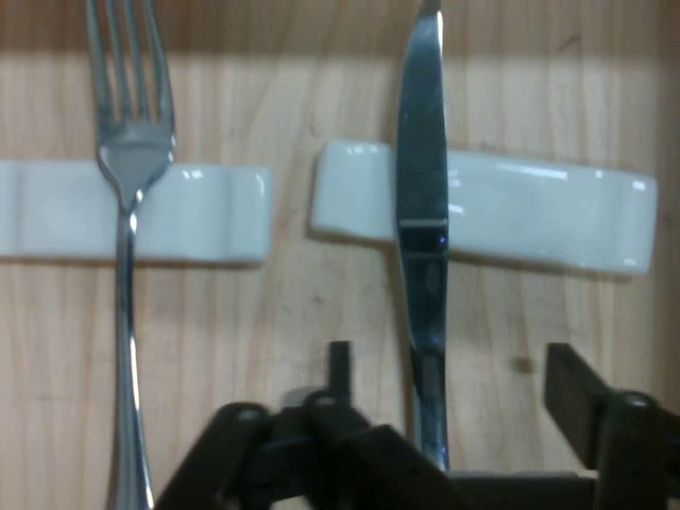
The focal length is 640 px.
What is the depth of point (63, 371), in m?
0.237
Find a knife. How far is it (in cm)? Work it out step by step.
Pixel: (422, 202)
Edges: (397, 235), (447, 235)
Apparent span = 447 - 397 = 50 px
Real span ≈ 1.7 cm
Depth = focal length * real span / apparent span = 640 * 1.7 / 50 = 21.8 cm
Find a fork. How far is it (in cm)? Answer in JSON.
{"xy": [129, 159], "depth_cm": 23.1}
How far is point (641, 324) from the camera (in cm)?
22.7
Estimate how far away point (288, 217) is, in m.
0.235
